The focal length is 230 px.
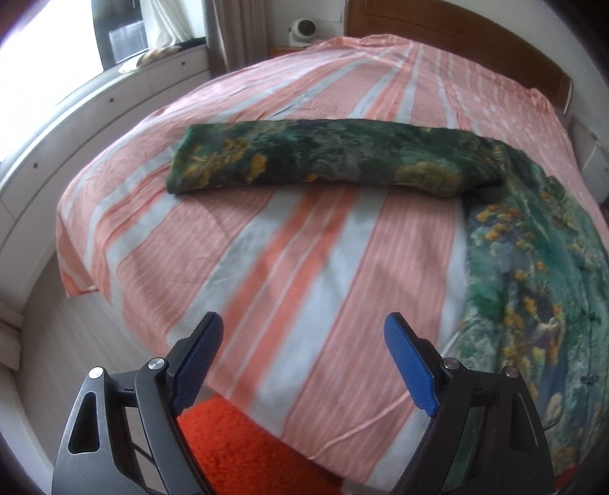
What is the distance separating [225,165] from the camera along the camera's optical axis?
0.22 metres

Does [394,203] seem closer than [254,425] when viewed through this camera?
No

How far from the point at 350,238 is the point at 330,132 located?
14.3 cm

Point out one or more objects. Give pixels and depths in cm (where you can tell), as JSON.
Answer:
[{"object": "orange rug", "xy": [236, 449], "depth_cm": 12.4}, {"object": "small white fan", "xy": [302, 28]}, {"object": "green patterned jacket", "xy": [540, 281]}]

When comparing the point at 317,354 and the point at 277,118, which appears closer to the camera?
the point at 317,354

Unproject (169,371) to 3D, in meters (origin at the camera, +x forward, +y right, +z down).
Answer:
(0.066, -0.046, 0.042)

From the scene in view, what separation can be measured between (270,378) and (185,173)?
0.21 meters

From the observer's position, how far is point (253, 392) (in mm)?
145

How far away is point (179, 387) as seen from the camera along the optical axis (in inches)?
2.45

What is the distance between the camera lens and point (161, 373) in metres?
0.06

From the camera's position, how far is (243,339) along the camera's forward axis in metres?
0.16

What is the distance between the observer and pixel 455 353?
0.15m

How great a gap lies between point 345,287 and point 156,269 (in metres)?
0.17

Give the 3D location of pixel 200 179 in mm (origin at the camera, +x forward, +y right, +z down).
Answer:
(217, -103, -76)

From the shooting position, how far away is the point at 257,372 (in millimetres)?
152

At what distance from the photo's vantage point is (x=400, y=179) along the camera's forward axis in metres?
0.21

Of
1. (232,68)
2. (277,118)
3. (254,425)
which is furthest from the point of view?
(232,68)

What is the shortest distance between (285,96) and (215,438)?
0.51 m
